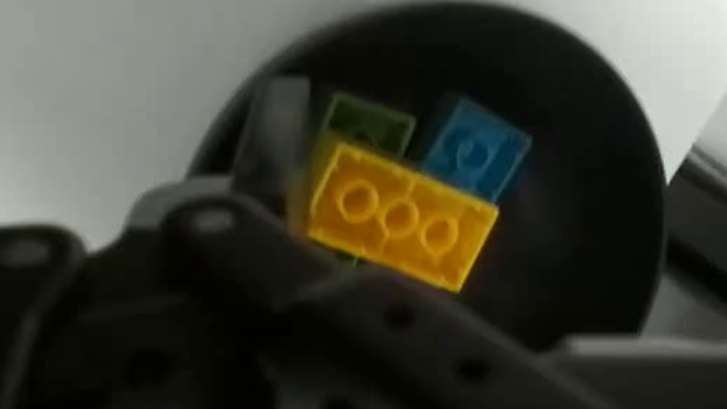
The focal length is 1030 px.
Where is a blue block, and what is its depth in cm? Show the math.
Position in the image: (476, 150)
Edge pixels: (431, 127), (518, 171)
Apparent size = √((518 - 431)² + (171 - 127)²) = 97 px
Physical size ≈ 3.7 cm
Distance = focal length · physical size / apparent size = 1030 · 3.7 / 97 = 39.3 cm
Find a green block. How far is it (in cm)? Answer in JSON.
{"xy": [367, 125], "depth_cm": 34.6}
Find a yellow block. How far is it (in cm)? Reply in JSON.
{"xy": [405, 222], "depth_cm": 33.5}
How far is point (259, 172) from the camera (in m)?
0.127
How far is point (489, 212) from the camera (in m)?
0.345
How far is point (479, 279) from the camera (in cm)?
39.6
